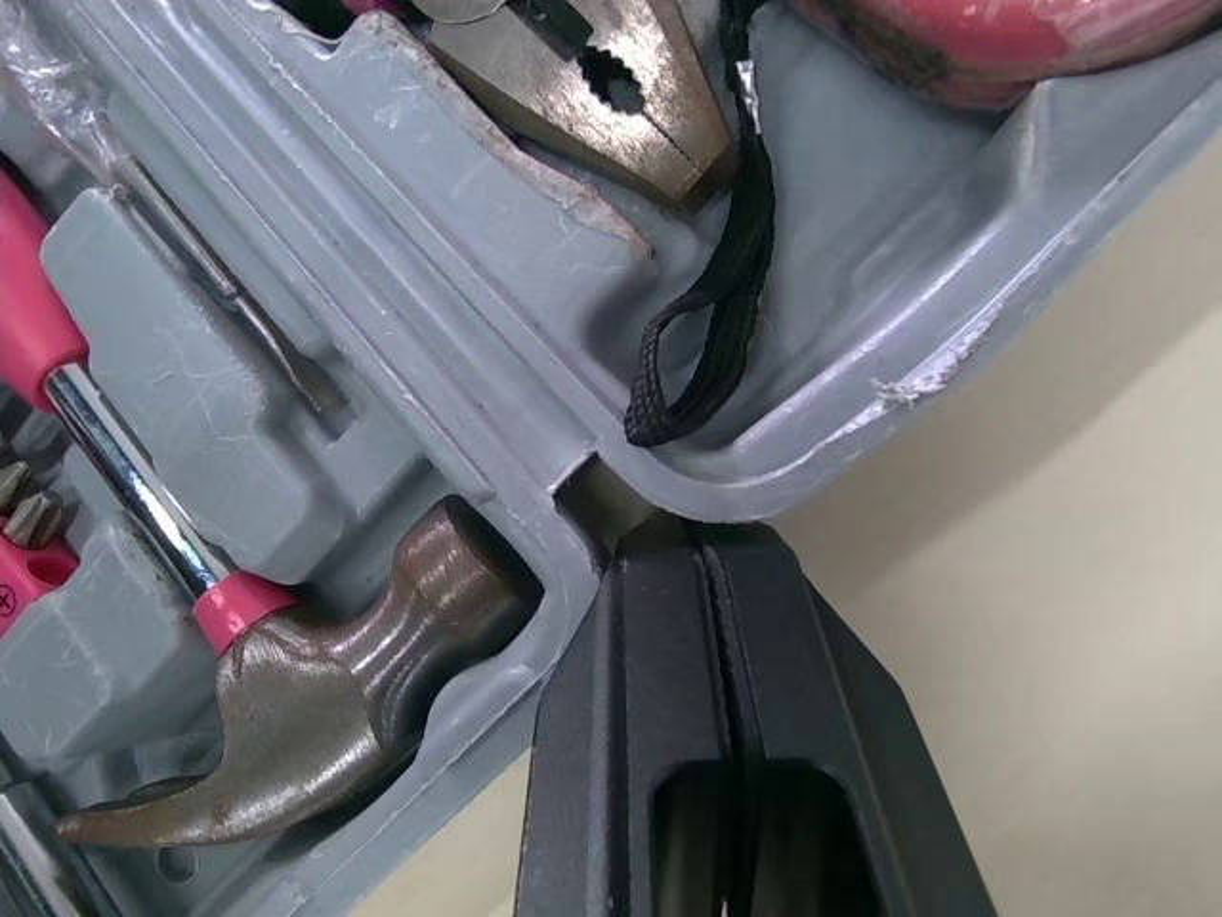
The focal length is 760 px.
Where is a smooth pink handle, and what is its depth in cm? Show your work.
Location: (239, 600)
Endpoints: (202, 631), (271, 583)
Span in pixels = √((271 - 202)² + (631 - 583)²) = 84 px
Real span ≈ 1.1 cm
Depth = focal length · real span / span in pixels = 760 · 1.1 / 84 = 10.0 cm
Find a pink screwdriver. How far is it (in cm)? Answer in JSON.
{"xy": [44, 348], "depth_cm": 11.3}
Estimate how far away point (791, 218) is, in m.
0.09
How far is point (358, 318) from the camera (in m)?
0.10
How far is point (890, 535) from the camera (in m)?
0.10
